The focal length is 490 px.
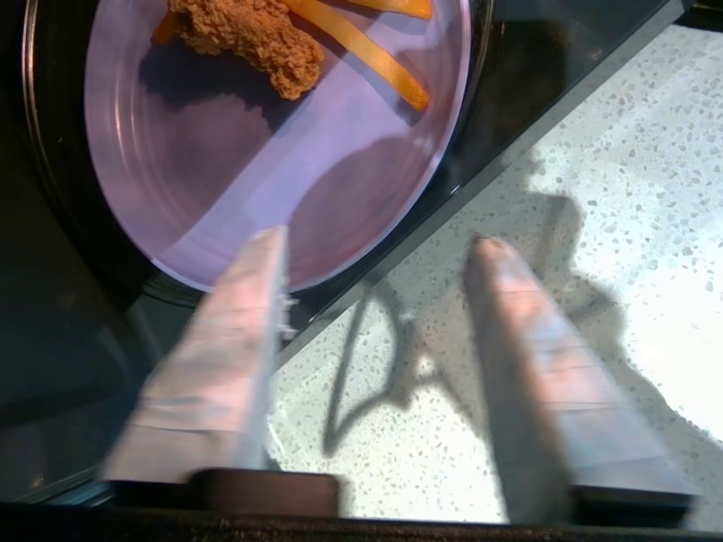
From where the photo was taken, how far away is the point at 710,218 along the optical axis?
22.2cm

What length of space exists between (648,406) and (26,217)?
1.141ft

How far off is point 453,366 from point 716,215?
0.14 metres

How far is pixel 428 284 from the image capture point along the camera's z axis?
0.27 metres

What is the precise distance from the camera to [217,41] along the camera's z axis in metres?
0.21

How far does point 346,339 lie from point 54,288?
17.5 cm

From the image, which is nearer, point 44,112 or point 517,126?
point 517,126

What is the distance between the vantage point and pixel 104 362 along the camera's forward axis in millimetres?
281

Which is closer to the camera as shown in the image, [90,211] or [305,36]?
[305,36]

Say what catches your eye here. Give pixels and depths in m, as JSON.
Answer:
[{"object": "lilac plate", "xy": [207, 166], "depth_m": 0.248}]

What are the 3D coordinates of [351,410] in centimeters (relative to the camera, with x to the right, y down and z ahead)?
(-0.7, 8.2, 28.7)

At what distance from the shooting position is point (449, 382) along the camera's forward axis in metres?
0.27

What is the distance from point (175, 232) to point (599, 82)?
20.7 centimetres

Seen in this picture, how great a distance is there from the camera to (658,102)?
22.8 centimetres

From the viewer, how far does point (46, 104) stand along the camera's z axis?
0.29 metres

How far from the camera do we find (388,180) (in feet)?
0.70

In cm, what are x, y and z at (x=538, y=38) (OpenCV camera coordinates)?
(7.3, -9.7, 20.7)
